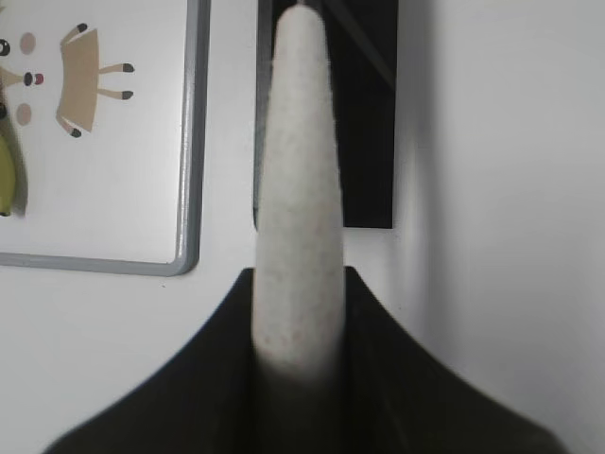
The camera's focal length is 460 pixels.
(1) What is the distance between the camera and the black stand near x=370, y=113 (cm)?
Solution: 25.4 cm
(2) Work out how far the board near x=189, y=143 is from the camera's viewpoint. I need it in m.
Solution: 0.267 m
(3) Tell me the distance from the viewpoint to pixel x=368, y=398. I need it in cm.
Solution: 7.1 cm
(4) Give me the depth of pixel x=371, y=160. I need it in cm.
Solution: 25.3 cm
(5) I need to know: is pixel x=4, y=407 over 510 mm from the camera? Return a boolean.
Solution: False
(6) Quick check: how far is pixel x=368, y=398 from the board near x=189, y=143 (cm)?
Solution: 22.1 cm
